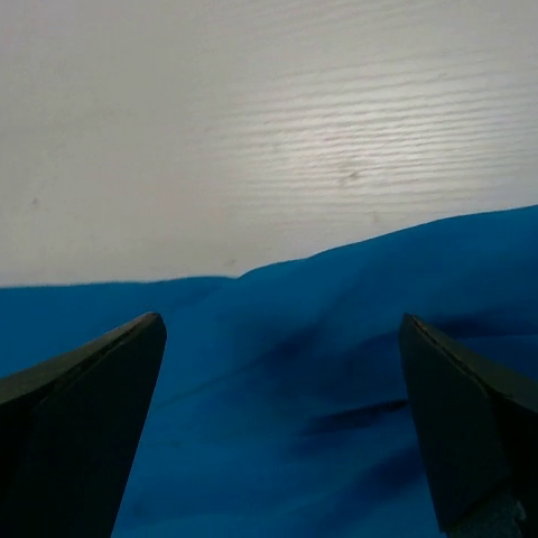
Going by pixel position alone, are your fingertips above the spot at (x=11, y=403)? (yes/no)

Yes.

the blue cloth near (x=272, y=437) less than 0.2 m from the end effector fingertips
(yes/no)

Yes.

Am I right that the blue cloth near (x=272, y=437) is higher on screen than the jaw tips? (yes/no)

No.

